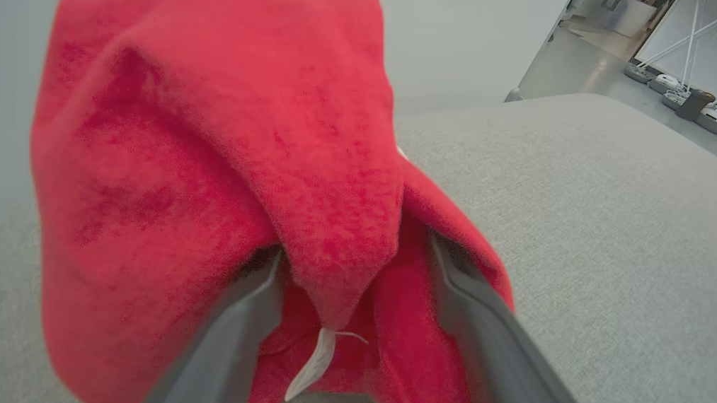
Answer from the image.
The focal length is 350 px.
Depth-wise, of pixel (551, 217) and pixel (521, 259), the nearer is pixel (521, 259).
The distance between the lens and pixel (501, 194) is 0.32 m.
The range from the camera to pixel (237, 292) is 0.08 m.
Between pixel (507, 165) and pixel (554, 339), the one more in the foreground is pixel (554, 339).
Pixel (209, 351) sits 0.07 m from the camera.
